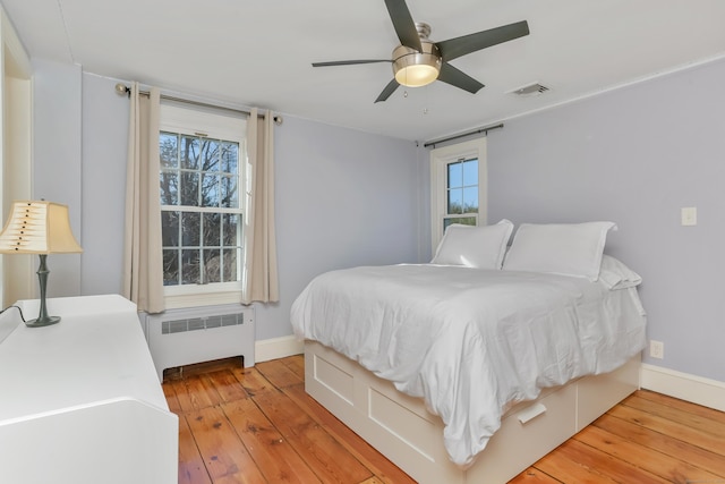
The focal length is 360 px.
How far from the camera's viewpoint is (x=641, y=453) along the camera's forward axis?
1.87 metres

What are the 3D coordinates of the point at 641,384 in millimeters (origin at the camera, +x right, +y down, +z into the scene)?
(2028, 1037, 2645)

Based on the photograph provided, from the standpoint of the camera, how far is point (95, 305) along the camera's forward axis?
1765mm

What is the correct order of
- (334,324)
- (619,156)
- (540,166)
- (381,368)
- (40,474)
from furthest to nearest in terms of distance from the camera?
(540,166)
(619,156)
(334,324)
(381,368)
(40,474)

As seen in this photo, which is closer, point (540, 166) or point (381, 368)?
point (381, 368)

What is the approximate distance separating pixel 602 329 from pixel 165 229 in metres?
3.16

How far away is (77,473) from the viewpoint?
24.1 inches

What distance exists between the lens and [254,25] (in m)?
2.01

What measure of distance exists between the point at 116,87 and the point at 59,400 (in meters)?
2.72

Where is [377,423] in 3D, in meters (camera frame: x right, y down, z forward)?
(0.08, 0.95, 1.90)

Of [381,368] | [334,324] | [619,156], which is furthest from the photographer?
[619,156]

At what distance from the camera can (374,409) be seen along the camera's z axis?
194 cm

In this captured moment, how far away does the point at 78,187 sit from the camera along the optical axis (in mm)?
2512

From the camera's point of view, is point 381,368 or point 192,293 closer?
point 381,368

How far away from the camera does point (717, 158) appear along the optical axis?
7.64 feet

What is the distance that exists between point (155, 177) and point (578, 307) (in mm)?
2951

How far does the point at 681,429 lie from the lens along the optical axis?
2.10m

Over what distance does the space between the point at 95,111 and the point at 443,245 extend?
291 centimetres

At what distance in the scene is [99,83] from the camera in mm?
2633

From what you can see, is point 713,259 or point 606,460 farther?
point 713,259

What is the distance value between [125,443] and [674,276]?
125 inches

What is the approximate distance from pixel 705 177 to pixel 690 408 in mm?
1499

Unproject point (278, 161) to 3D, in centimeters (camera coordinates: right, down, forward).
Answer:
(-79, -75, 340)
